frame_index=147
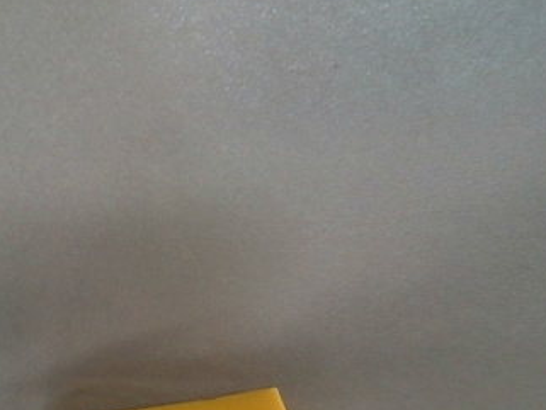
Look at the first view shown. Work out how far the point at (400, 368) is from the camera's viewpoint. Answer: Roughly 17.8cm from the viewpoint.
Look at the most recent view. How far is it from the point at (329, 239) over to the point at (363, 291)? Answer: 1.7cm or so.
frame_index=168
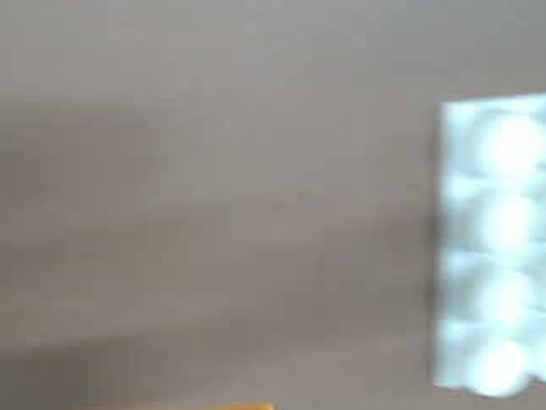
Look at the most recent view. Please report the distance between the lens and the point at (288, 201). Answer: 26.7cm, roughly.
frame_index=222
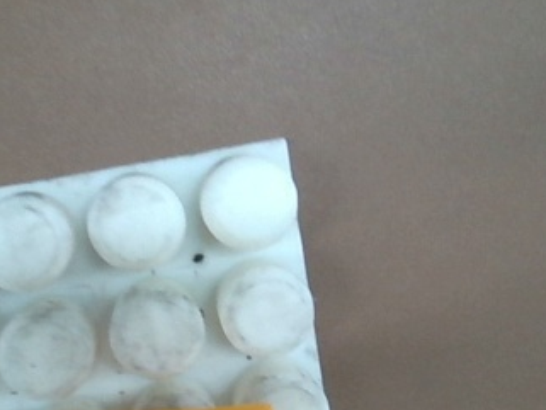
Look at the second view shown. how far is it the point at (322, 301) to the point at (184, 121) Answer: 9.7cm or so.
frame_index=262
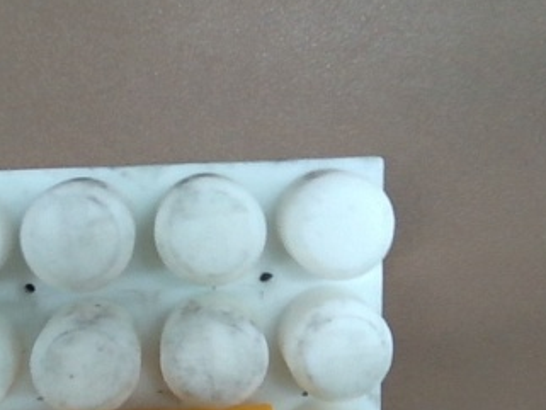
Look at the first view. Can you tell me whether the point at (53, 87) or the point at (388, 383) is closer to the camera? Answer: That would be the point at (53, 87).
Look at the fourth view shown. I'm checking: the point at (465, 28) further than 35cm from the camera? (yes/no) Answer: no
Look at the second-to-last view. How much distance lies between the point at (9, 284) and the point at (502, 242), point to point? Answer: About 15.5cm apart.
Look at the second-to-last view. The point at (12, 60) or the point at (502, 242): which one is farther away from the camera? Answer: The point at (502, 242) lies farther out.
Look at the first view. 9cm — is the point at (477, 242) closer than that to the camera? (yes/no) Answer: no
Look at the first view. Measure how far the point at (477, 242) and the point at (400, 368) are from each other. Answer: Best guess: 3.9cm.
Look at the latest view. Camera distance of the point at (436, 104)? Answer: Estimated at 18.8cm.
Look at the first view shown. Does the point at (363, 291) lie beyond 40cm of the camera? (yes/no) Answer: no
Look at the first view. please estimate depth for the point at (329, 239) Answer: It's 17.1cm away.
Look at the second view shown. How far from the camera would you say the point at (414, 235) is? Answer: Roughly 28.7cm.
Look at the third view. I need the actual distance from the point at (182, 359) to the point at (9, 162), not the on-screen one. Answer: approx 7.9cm
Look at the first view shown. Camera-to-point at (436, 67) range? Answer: 17.2cm or so.
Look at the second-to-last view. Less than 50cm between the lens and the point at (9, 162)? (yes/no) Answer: yes
